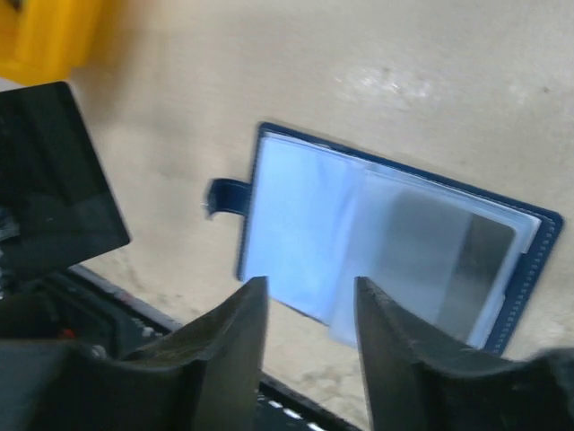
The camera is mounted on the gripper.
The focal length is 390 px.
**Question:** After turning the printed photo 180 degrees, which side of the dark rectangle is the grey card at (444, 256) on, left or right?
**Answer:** Left.

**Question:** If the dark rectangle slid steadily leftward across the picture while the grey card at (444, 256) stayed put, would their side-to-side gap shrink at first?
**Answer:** No.

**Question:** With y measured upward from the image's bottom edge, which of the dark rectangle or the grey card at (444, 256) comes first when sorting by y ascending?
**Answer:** The grey card.

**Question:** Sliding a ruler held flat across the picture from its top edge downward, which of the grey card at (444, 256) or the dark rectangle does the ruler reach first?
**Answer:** The dark rectangle.

